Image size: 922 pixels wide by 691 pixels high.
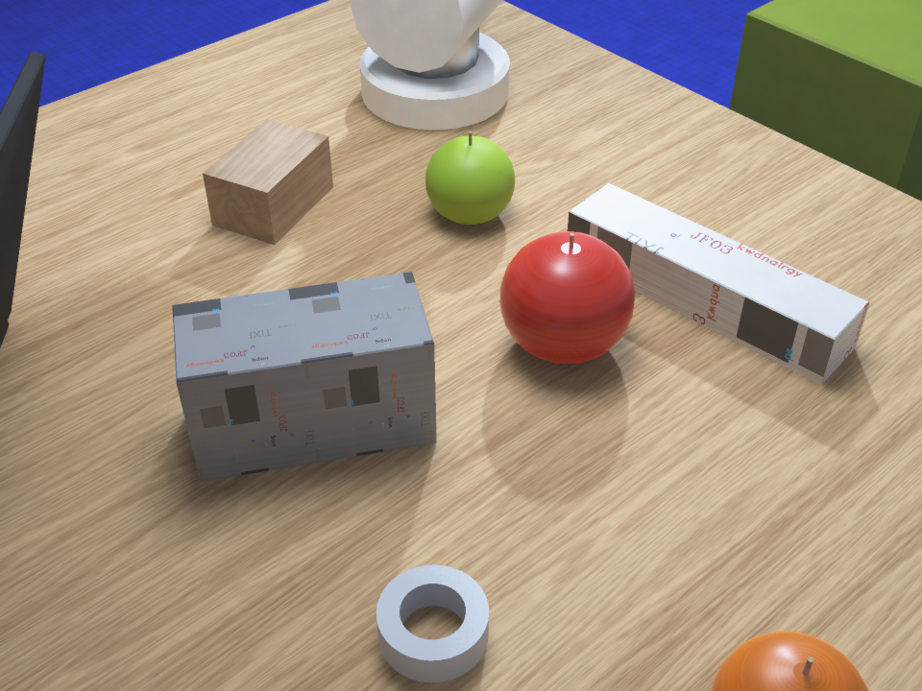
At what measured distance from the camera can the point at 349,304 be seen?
0.615 metres

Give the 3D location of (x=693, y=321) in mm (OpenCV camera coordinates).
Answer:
(151, -15, 723)

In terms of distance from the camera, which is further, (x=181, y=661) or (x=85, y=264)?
(x=85, y=264)

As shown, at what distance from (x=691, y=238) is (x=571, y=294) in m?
0.126

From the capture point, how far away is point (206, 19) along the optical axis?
266.1 cm

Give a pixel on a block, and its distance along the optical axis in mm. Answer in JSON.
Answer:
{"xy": [269, 180], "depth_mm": 765}

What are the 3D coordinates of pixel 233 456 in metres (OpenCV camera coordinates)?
(-0.125, 0.061, 0.614)

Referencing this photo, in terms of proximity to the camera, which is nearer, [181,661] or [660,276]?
[181,661]

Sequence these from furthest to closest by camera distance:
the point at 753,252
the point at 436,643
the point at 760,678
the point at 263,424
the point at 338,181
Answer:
the point at 338,181 → the point at 753,252 → the point at 263,424 → the point at 436,643 → the point at 760,678

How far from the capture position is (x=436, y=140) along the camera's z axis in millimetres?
886

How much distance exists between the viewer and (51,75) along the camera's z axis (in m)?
2.463

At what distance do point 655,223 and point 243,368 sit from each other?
304 millimetres

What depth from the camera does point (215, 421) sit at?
594 mm

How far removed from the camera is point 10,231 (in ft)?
2.063

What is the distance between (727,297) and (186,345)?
1.075 feet

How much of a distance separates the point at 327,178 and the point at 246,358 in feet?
0.902

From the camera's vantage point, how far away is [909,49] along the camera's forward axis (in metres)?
1.460

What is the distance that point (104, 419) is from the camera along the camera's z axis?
2.161 feet
